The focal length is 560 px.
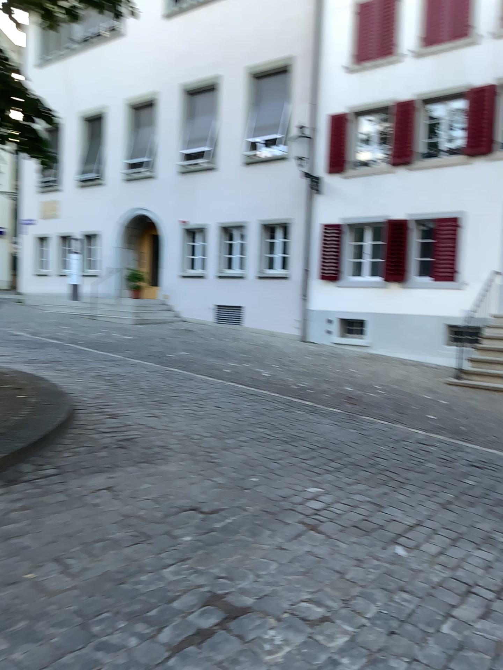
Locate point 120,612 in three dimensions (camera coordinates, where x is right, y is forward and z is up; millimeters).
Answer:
(-521, 2244, -1142)

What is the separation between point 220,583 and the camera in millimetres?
2562

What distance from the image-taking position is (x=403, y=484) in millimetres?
4434

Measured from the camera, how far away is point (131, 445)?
4.48 metres

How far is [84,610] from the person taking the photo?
223 cm

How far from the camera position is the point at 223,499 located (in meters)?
3.61

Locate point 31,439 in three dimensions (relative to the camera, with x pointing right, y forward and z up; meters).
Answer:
(-1.61, 4.11, -0.82)

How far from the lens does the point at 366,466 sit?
15.8 ft

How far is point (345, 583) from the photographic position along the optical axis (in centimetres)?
268

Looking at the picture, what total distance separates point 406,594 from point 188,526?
3.94 ft

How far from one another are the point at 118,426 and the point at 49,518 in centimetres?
192

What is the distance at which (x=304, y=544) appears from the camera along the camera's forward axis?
10.1 feet

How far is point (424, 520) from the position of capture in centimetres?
367

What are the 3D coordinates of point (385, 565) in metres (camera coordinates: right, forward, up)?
(0.71, 2.93, -1.25)

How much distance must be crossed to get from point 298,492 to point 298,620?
1.63 m
